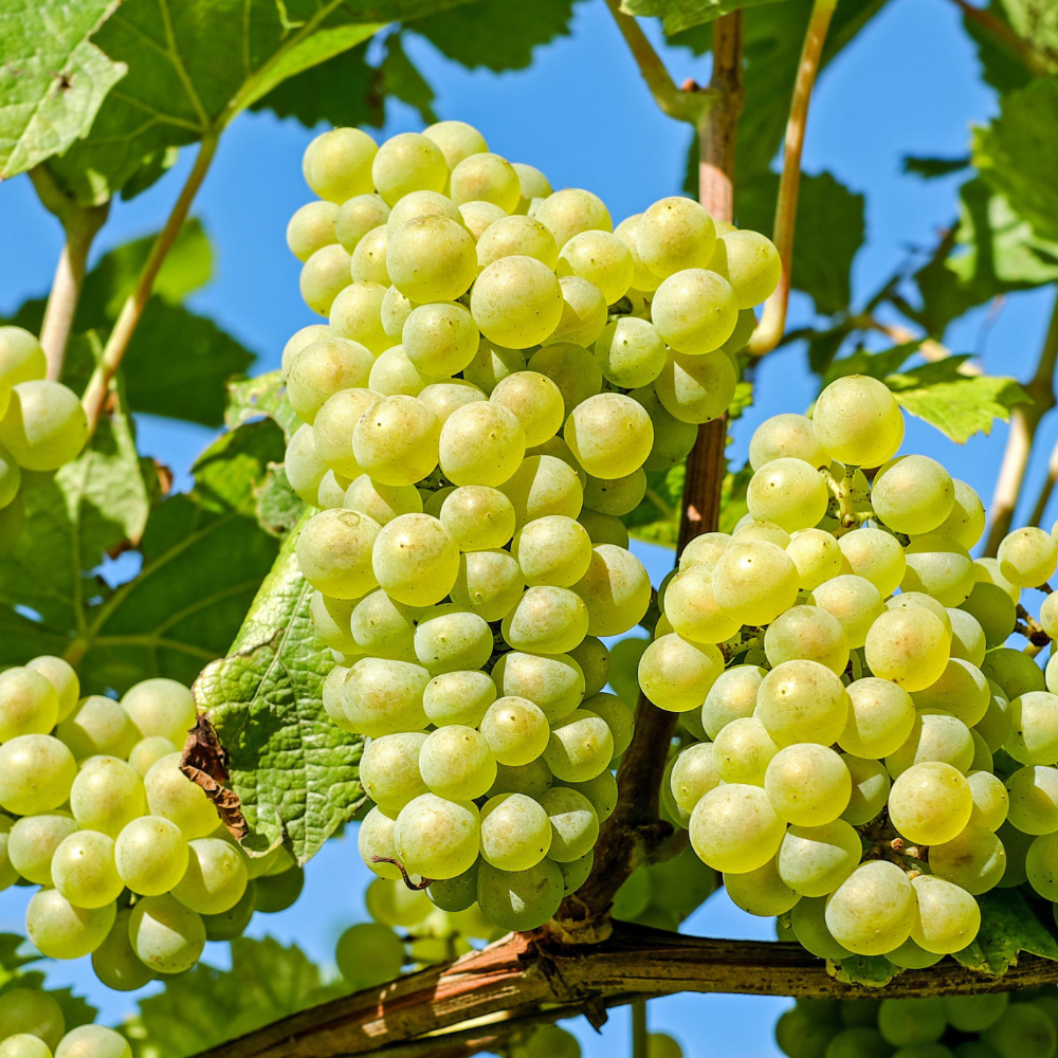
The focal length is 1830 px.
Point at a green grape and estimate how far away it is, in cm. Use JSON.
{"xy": [735, 828], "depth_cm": 30.2}
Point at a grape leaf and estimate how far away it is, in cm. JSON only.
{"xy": [284, 719], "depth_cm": 37.1}
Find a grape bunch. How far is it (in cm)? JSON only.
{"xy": [493, 484], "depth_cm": 32.2}
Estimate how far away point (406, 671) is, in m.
0.319
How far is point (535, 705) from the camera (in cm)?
31.4
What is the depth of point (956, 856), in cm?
30.7
